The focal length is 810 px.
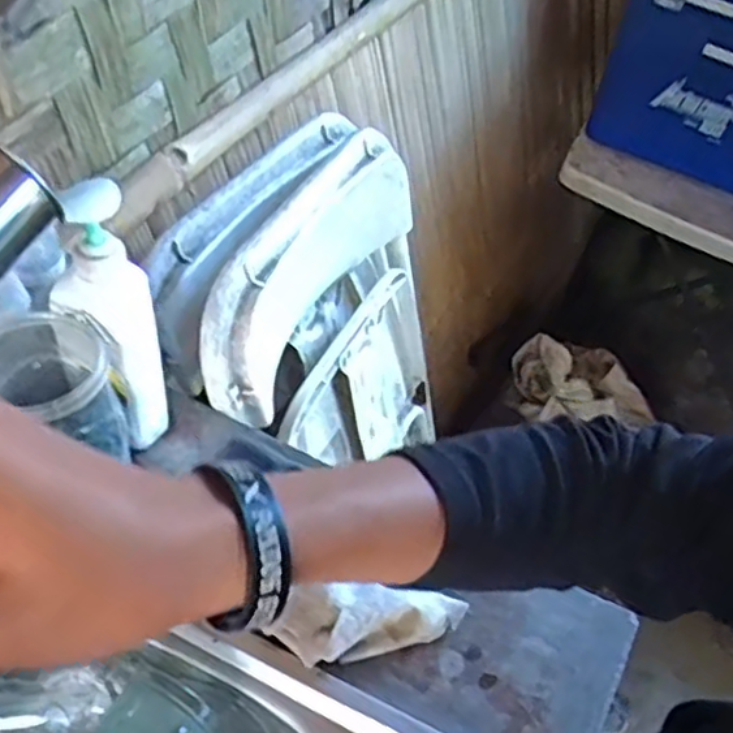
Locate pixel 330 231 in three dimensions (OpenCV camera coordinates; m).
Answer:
(-0.042, -0.158, 0.971)

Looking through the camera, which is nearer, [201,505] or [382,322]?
[201,505]

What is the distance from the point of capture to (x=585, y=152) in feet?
5.128

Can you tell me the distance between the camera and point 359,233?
3.344 feet

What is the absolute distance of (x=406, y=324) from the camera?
112.9 centimetres

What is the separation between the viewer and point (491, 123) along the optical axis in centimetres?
153.5

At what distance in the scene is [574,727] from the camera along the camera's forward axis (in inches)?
22.44

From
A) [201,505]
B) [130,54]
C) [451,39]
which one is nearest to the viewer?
[201,505]

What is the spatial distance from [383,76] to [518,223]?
0.627 meters

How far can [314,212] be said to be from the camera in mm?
941

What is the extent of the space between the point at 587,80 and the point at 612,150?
401mm

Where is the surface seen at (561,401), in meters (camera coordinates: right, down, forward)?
(0.390, 0.070, 1.589)

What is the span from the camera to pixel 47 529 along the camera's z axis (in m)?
0.216

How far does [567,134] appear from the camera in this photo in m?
1.874

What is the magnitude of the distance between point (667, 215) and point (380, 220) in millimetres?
698

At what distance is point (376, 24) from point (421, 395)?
524 mm

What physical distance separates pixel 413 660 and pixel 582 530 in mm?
306

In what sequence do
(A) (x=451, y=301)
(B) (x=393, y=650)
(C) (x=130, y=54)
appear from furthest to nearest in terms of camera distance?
(A) (x=451, y=301) > (C) (x=130, y=54) > (B) (x=393, y=650)

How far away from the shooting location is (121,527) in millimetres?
229

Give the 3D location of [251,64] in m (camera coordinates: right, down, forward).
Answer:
(-0.128, -0.341, 0.958)

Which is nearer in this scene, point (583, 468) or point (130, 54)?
point (583, 468)

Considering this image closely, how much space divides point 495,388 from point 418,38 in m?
0.685

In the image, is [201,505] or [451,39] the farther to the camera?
[451,39]
